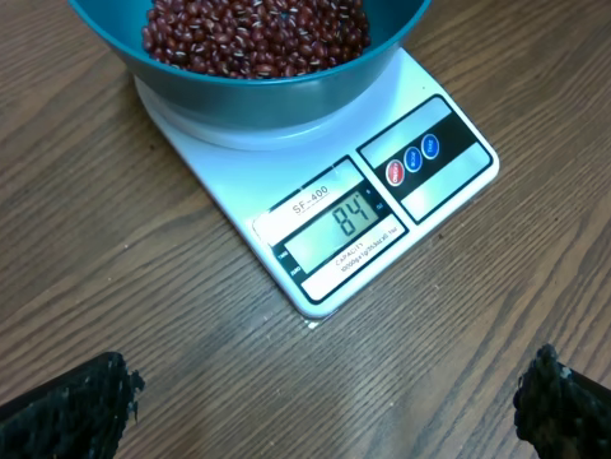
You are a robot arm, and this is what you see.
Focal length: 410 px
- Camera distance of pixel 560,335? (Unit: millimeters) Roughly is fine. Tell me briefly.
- Maybe 225 millimetres.
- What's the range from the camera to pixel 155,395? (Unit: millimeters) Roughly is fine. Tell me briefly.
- Pixel 155,395 sits about 211 millimetres away.
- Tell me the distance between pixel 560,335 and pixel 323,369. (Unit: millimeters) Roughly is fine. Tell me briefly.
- About 137 millimetres apart.
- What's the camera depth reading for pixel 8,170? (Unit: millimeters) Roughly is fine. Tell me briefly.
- Somewhere near 250 millimetres.
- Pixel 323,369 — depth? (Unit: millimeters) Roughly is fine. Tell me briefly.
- Close to 217 millimetres.
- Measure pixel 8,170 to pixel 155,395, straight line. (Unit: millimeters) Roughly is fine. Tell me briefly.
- roughly 157 millimetres
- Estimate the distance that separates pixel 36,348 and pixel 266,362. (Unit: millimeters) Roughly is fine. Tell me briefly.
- Roughly 116 millimetres in a straight line.
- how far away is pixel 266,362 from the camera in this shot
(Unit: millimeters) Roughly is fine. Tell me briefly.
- Looks like 217 millimetres.
